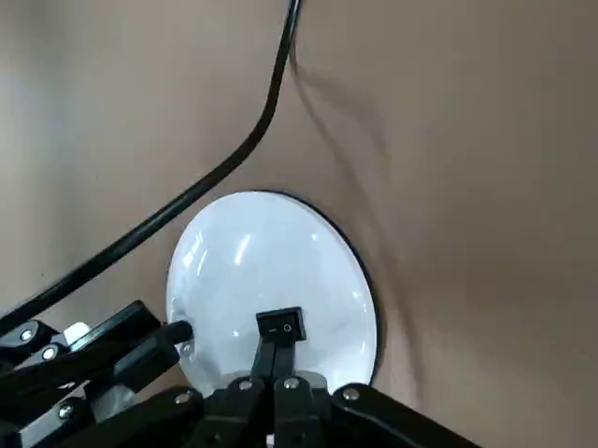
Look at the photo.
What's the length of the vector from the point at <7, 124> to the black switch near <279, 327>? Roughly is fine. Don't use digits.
sixteen inches
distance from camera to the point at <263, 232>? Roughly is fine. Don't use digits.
eight inches
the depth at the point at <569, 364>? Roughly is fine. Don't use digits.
five inches
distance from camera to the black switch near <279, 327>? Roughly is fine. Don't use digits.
seven inches
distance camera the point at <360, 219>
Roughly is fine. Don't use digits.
seven inches
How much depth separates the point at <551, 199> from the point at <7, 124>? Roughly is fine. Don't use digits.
ten inches
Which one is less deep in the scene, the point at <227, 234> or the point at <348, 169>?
the point at <348, 169>
